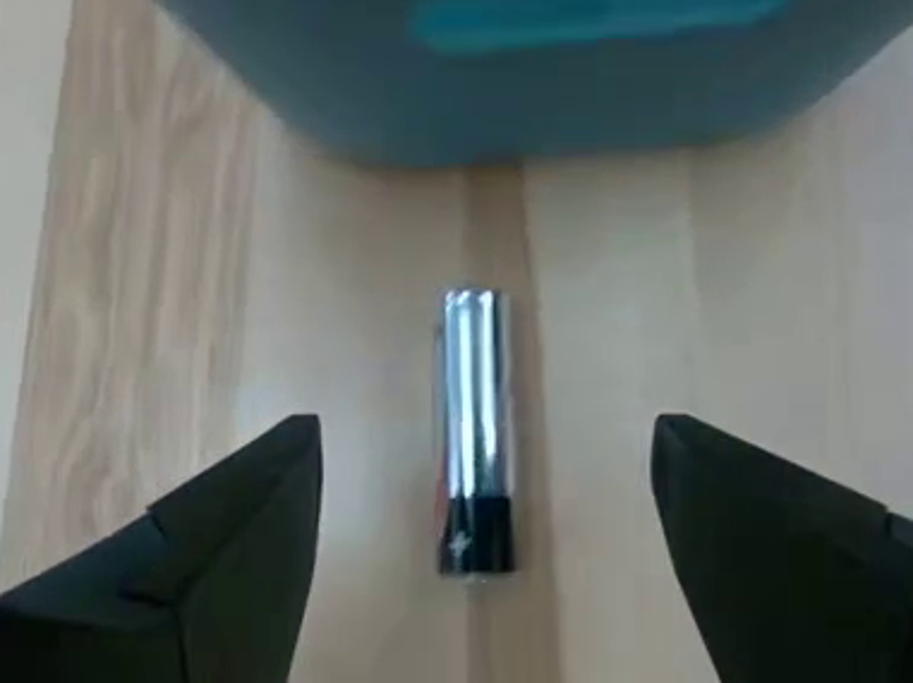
Before approaching the teal bin at <600, 29>, the arm must first move 1.4 centimeters right and 5.7 centimeters up.
Along where the gripper points, the separation between its tips and the teal bin at <600, 29> is 1.1 centimeters.
